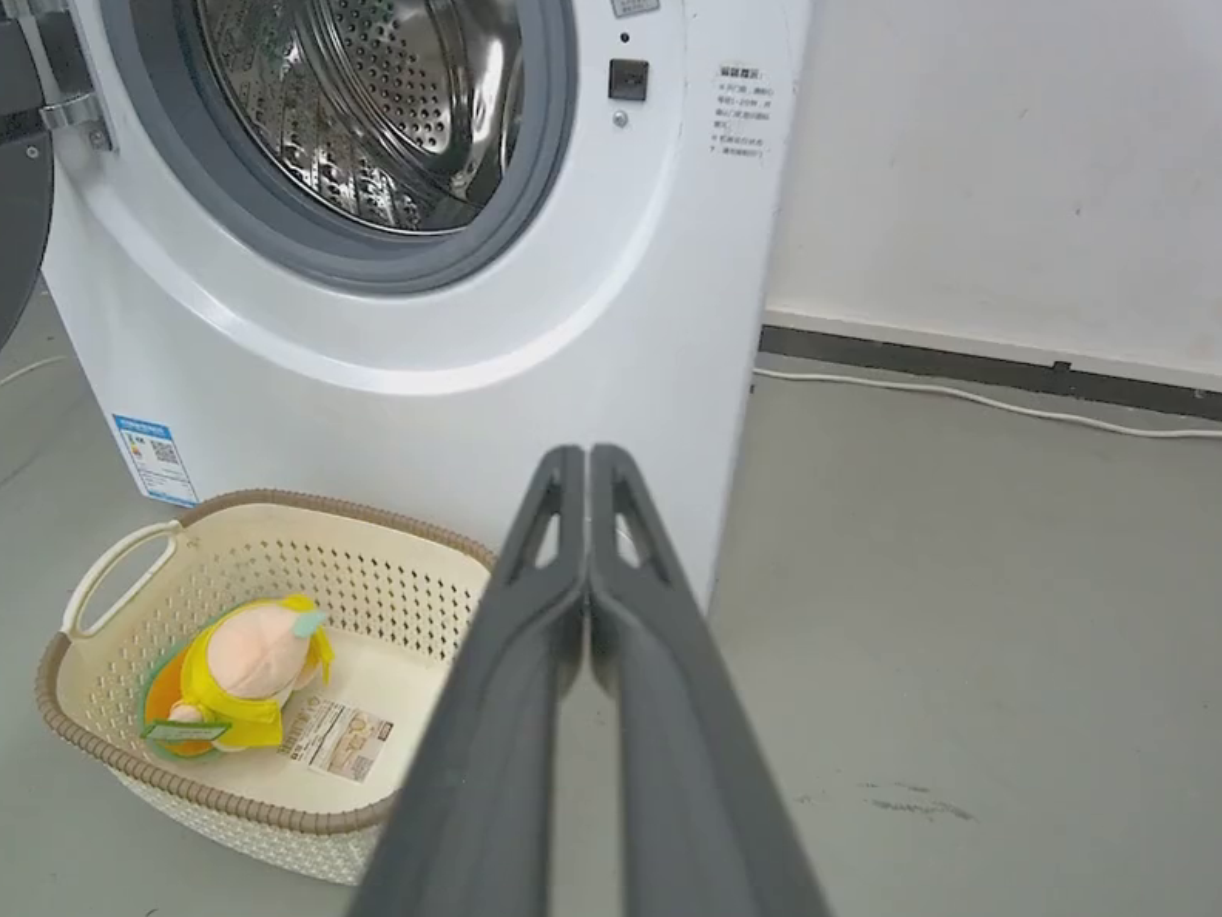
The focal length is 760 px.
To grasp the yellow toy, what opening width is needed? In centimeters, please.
9.6 centimetres.
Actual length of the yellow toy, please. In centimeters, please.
14.2 centimetres.
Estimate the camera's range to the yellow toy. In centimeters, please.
52.8 centimetres.
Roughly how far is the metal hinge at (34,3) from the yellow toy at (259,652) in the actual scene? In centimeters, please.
46.7 centimetres.
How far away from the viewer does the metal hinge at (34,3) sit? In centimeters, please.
50.1 centimetres.
